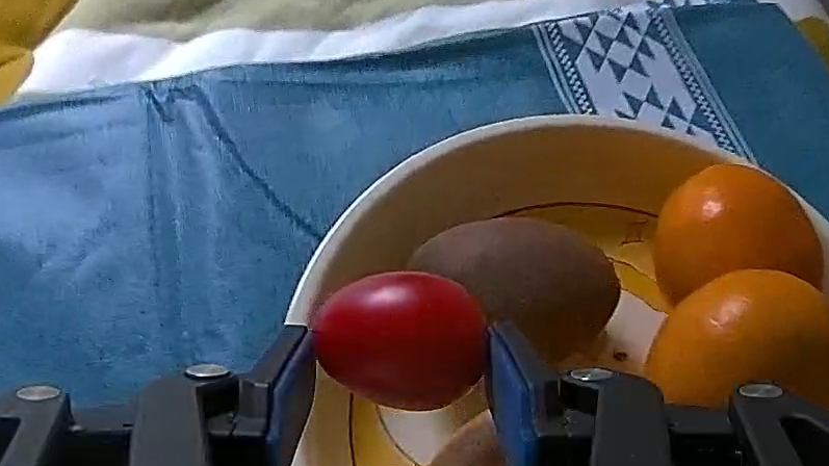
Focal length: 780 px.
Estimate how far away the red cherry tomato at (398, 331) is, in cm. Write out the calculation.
True span ≈ 2.6 cm
Edges: (398, 273), (398, 408)
Apparent span = 408 − 273 = 135 px
Depth = focal length × true span ÷ apparent span = 780 × 2.6 ÷ 135 = 15.0 cm
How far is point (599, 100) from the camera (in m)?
0.328
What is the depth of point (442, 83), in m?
0.328
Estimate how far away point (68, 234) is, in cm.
26.4
